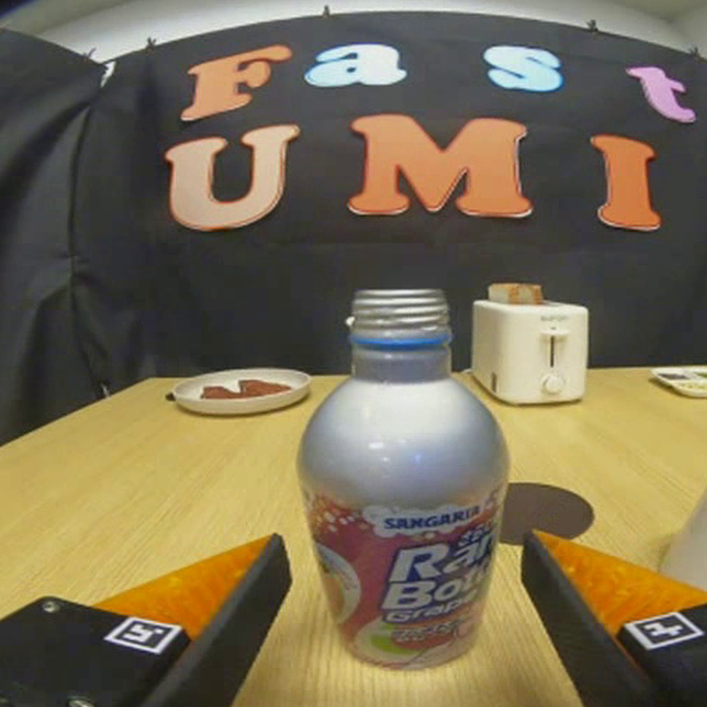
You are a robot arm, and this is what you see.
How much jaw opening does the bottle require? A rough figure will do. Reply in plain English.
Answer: A grasp on the bottle requires a jaw opening of about 64 mm.
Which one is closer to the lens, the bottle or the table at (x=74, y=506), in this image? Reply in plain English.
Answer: Between the bottle and the table, the lens is nearest to the bottle.
